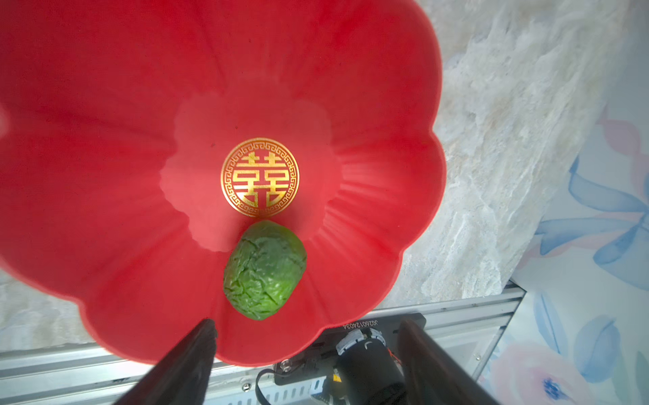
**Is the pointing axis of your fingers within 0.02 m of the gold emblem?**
nope

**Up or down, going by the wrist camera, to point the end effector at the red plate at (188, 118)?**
up

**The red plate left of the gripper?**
yep

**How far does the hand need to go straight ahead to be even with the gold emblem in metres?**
0.104

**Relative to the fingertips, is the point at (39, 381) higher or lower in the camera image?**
lower

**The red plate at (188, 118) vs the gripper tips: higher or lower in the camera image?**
higher

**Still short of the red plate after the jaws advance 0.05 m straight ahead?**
yep

